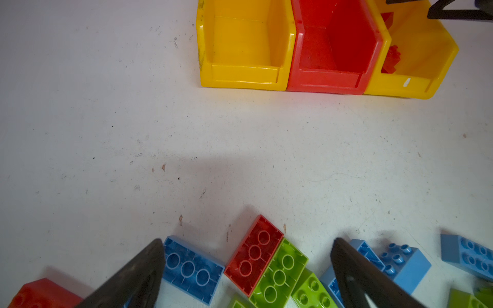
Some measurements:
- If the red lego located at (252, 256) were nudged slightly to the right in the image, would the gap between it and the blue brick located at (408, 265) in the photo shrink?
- Yes.
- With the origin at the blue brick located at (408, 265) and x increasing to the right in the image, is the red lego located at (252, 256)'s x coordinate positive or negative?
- Negative.
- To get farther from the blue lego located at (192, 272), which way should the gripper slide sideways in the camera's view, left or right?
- Right.
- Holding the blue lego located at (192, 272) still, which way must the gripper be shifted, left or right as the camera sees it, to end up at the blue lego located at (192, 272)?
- Left.
